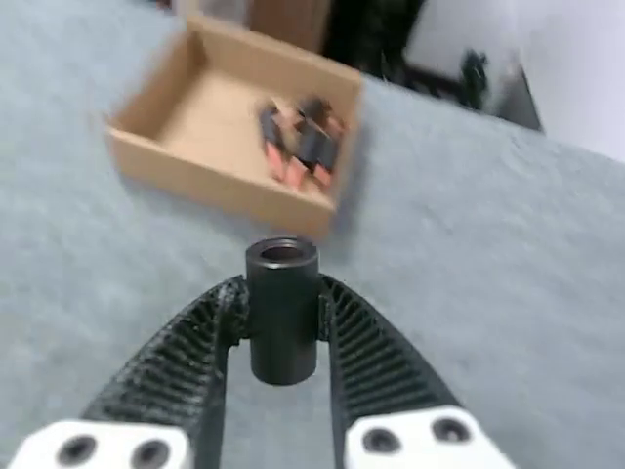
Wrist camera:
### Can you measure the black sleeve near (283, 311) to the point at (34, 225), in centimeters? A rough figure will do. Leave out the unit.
24

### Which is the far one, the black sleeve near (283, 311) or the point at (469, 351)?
point at (469, 351)

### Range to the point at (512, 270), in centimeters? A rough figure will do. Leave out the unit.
33

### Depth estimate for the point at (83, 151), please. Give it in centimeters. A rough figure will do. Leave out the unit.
32

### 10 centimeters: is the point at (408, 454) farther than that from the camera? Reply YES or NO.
NO

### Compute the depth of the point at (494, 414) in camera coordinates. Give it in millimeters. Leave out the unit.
258

